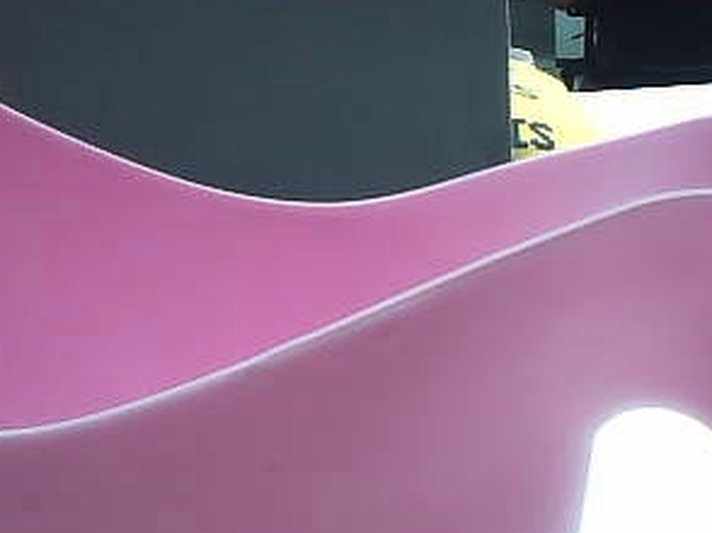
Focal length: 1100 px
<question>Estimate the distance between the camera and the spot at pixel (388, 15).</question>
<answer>Approximately 23.5 inches</answer>
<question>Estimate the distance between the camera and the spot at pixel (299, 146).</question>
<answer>Approximately 24.3 inches</answer>
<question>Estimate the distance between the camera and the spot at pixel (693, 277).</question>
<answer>Approximately 5.9 inches</answer>
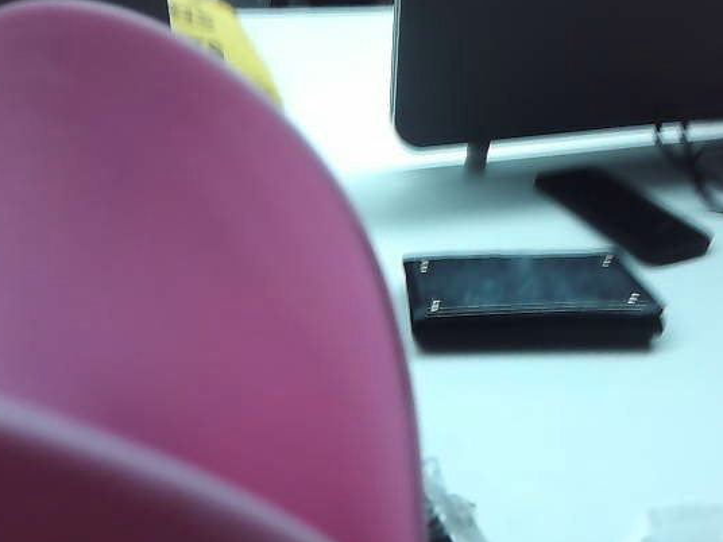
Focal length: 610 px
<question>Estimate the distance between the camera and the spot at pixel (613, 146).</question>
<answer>Approximately 28.0 inches</answer>
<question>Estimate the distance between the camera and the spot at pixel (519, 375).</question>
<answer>Approximately 15.7 inches</answer>
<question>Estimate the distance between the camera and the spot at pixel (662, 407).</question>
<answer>Approximately 14.8 inches</answer>
